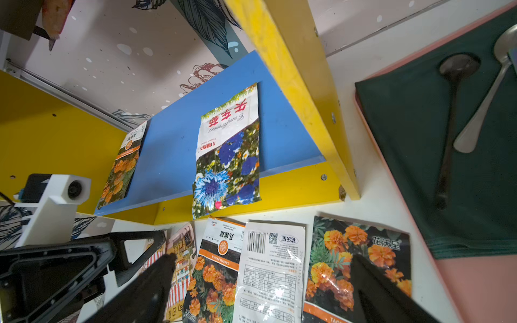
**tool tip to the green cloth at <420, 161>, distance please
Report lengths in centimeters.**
24.6 cm

